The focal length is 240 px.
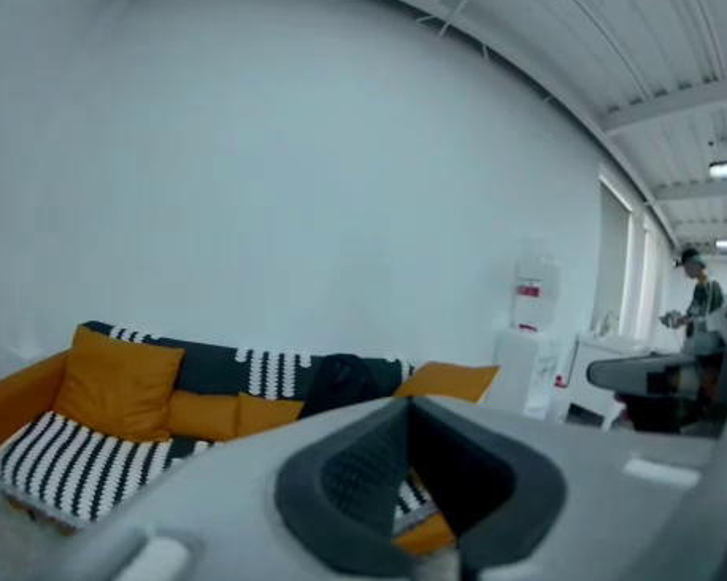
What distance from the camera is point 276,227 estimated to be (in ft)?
3.895

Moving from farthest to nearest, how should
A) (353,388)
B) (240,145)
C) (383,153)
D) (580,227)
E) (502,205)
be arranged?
(580,227)
(502,205)
(383,153)
(240,145)
(353,388)

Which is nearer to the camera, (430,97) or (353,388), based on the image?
(353,388)

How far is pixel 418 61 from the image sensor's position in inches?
49.70

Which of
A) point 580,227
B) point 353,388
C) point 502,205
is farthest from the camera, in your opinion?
point 580,227

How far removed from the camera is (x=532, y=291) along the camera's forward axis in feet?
4.512

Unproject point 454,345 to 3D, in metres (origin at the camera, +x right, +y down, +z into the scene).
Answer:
(0.601, 0.371, 1.501)

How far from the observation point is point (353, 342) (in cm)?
133.1

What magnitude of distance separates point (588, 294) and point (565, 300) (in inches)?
20.00

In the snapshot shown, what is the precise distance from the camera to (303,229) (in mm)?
1221

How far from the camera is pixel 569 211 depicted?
174.0 centimetres

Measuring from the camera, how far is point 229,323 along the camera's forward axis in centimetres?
116.4

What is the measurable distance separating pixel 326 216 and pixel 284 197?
0.236 m

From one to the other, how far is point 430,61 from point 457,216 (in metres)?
1.221

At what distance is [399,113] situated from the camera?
127.5cm

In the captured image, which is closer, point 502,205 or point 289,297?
point 289,297

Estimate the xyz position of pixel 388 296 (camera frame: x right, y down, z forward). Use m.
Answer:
(0.139, 0.032, 1.359)

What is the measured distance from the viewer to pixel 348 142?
1.227 m

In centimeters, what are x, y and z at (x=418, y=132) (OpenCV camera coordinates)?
(32.4, -100.6, 131.8)

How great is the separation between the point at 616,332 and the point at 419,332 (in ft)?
9.668

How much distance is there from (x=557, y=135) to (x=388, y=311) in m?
2.446

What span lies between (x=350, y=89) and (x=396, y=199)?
747 millimetres

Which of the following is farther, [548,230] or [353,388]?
[548,230]
